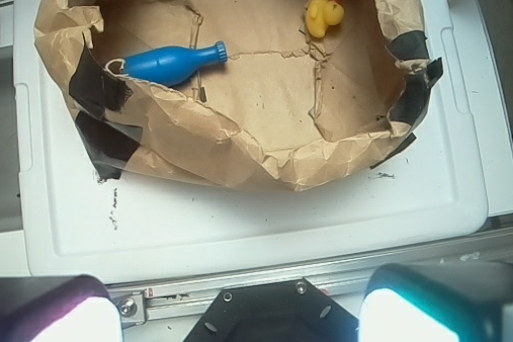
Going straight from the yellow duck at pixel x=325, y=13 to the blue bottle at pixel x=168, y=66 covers 5.6 in.
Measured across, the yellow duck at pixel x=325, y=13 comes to 1.3 in.
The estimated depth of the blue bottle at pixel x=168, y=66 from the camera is 11.0 in.
